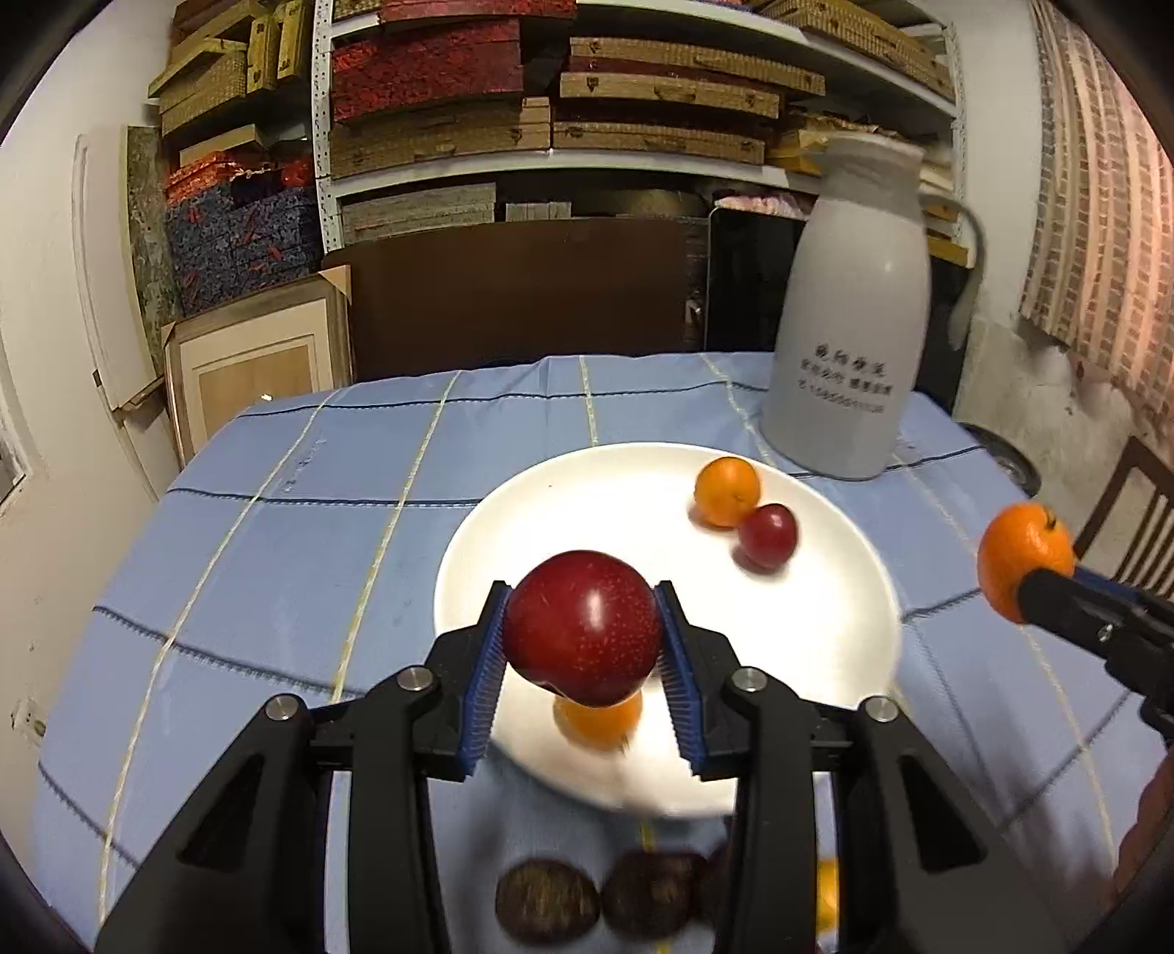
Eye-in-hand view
breadth of the dark red fruit at pixel (580, 630) (mm) = 37
the dark red fruit at pixel (580, 630) vs the orange fruit at pixel (727, 488) closest = dark red fruit
farthest of the white jug and the white plate = white jug
